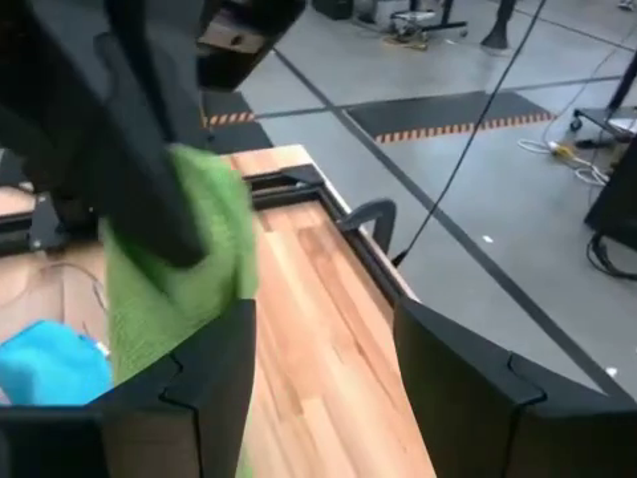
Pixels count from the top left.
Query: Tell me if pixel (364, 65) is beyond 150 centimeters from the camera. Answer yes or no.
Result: Yes
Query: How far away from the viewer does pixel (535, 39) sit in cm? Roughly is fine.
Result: Along the camera's viewing axis, pixel (535, 39) is 423 centimeters out.
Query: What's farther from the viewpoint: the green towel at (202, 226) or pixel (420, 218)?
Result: Comparing how far the green towel at (202, 226) and pixel (420, 218) are from the camera, the farther is pixel (420, 218).
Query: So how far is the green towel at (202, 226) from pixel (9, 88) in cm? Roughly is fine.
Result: The green towel at (202, 226) and pixel (9, 88) sit about 6 centimeters from each other.
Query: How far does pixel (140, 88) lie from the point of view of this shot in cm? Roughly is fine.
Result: Pixel (140, 88) is at a depth of 10 centimeters.
